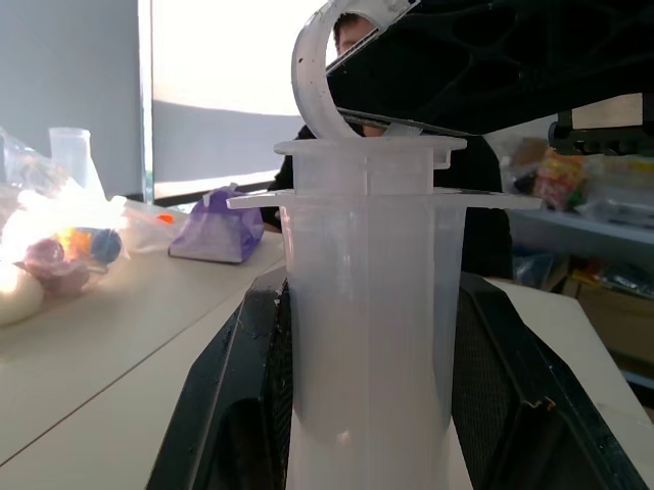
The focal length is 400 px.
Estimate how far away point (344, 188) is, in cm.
7.5
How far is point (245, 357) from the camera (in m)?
0.066
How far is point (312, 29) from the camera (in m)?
0.070
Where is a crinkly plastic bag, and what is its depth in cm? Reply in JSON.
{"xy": [219, 234], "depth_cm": 52.1}
